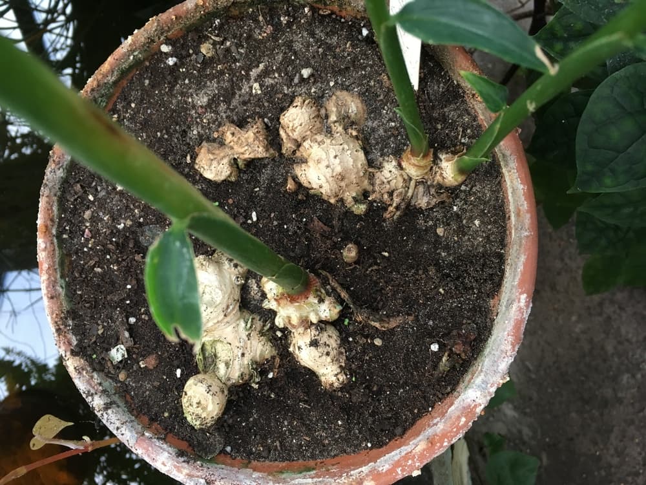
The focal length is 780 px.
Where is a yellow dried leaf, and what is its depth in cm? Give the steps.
Pixel: (46, 430)
Edge pixels: (29, 443), (61, 419)
Size in pixels = sqrt((61 - 29)**2 + (443 - 419)**2) = 40 px
Physical size ~ 2.9 cm
Depth = focal length * physical size / size in pixels = 780 * 2.9 / 40 = 56.5 cm
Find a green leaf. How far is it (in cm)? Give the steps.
Pixel: (173, 285)
Edge pixels: (166, 231), (176, 339)
Size in pixels = sqrt((176 - 166)**2 + (339 - 231)**2) = 108 px
Physical size ~ 4.5 cm
Depth = focal length * physical size / size in pixels = 780 * 4.5 / 108 = 32.5 cm
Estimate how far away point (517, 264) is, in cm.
48.9
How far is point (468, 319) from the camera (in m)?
0.512
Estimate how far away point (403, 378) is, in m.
0.518
